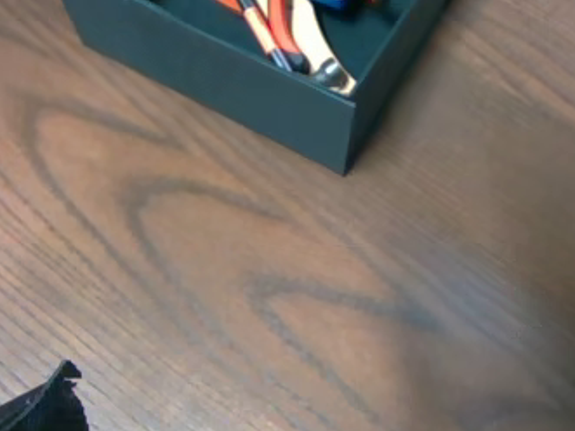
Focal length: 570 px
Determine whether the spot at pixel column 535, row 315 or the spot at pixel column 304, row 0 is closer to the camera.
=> the spot at pixel column 535, row 315
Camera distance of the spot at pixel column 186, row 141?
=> 37 cm
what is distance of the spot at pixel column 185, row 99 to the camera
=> 39 cm
